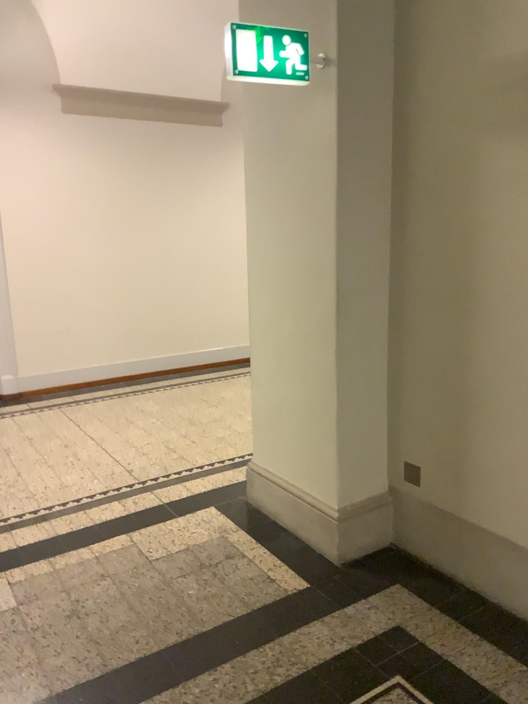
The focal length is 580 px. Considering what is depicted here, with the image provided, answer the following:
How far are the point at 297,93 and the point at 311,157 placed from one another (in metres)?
0.33

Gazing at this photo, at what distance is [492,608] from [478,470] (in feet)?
1.80

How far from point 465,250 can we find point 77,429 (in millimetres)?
3408

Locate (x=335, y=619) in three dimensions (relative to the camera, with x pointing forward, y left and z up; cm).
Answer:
(235, -29, -111)

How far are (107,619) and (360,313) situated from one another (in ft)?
5.53

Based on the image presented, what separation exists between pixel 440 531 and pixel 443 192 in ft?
4.93

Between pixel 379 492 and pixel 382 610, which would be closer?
pixel 382 610

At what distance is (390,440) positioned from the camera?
2.88 meters

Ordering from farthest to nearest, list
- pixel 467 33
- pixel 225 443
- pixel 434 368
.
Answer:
pixel 225 443 > pixel 434 368 > pixel 467 33

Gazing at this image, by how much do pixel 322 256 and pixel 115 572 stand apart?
1751 mm

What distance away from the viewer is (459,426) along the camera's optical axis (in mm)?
2520

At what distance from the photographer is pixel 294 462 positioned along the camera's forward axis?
3.05m

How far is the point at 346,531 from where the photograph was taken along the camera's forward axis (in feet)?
8.99

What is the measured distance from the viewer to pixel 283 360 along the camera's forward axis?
302cm

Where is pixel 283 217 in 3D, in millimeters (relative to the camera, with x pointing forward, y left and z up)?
(2865, -101, 625)

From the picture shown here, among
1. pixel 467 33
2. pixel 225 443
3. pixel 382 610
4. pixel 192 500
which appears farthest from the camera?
pixel 225 443

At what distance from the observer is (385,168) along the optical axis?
8.49 ft

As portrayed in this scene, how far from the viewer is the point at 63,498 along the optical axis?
351 centimetres

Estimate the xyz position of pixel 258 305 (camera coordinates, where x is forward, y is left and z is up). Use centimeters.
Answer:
(308, 2, 21)

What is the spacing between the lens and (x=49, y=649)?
2.20 meters

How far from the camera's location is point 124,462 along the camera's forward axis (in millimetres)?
4031

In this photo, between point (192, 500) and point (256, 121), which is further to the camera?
point (192, 500)

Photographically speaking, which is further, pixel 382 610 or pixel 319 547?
pixel 319 547
